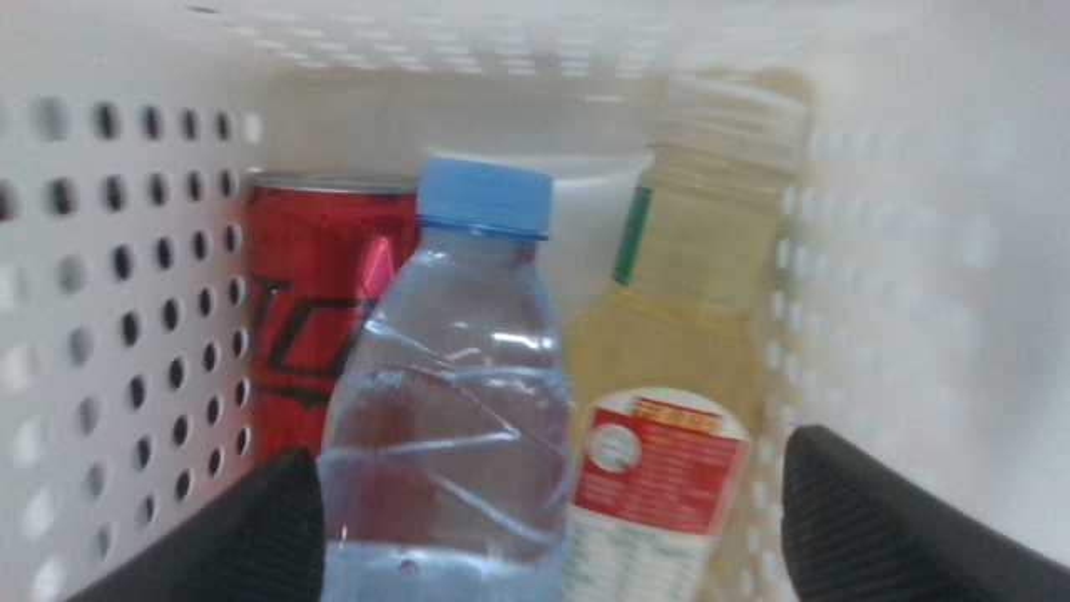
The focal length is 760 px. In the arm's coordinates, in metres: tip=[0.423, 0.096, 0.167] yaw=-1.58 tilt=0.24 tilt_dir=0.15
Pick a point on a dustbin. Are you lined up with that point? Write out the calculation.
Dustbin: pixel (134, 251)
Going straight down, the gripper lands at: (563, 401)
Offset right in the image ≈ -0.109 m
Offset up in the image ≈ 0.037 m
Image right, in the arm's axes = (cos(yaw), sin(yaw)) = (cos(-1.58), sin(-1.58)) = (-0.009, -1.000)
Image up, in the arm's axes = (-sin(yaw), cos(yaw)) = (1.000, -0.009)
Move = offset right × image right + offset up × image up = -0.109 × (-0.009, -1.000) + 0.037 × (1.000, -0.009) = (0.038, 0.109) m
Goal = tip + move = (0.423, 0.096) + (0.038, 0.109) = (0.461, 0.205) m
Distance to move = √(0.038² + 0.109²) = 0.115 m
Lined up (within 0.02 m)? 0.115 ≥ 0.02, so no
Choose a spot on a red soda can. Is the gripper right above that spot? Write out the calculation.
Red soda can: pixel (310, 286)
Going straight down, the gripper lands at: (563, 401)
Offset right in the image ≈ -0.076 m
Offset up in the image ≈ 0.023 m
Image right, in the arm's axes = (cos(yaw), sin(yaw)) = (cos(-1.58), sin(-1.58)) = (-0.009, -1.000)
Image up, in the arm's axes = (-sin(yaw), cos(yaw)) = (1.000, -0.009)
Move = offset right × image right + offset up × image up = -0.076 × (-0.009, -1.000) + 0.023 × (1.000, -0.009) = (0.024, 0.076) m
Goal = tip + move = (0.423, 0.096) + (0.024, 0.076) = (0.447, 0.172) m
Distance to move = √(0.024² + 0.076²) = 0.080 m
Lined up (within 0.02 m)? 0.080 ≥ 0.02, so no
